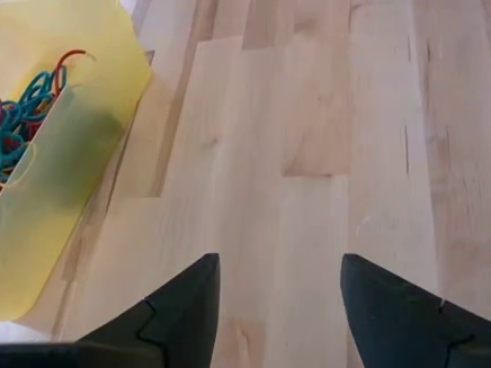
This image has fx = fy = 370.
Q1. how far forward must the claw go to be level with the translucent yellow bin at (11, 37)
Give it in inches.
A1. 11.8 inches

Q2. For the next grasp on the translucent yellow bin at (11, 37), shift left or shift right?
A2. left

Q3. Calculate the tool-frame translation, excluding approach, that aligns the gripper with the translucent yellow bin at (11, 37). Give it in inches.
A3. left 9.8 inches / up 3.6 inches

